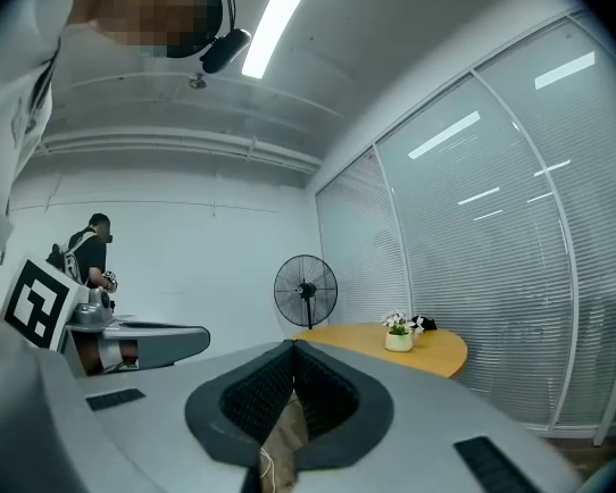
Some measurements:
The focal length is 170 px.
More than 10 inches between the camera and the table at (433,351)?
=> yes
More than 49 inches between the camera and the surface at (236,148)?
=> yes
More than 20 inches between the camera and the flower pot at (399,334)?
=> yes
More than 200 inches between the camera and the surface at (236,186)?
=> no
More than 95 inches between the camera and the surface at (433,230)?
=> no
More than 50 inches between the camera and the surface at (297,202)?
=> yes
